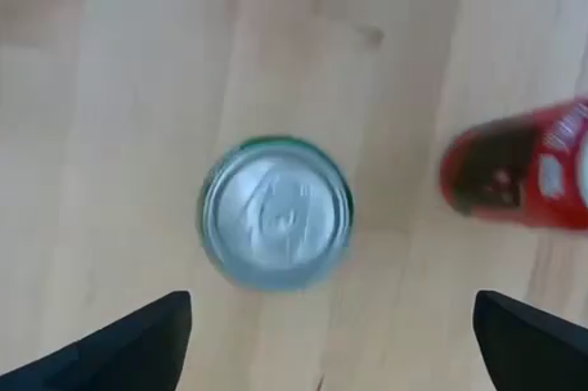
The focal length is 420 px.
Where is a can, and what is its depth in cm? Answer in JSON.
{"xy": [582, 166], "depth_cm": 16.6}
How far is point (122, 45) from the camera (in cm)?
25.9
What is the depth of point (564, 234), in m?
0.300
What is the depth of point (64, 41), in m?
0.256
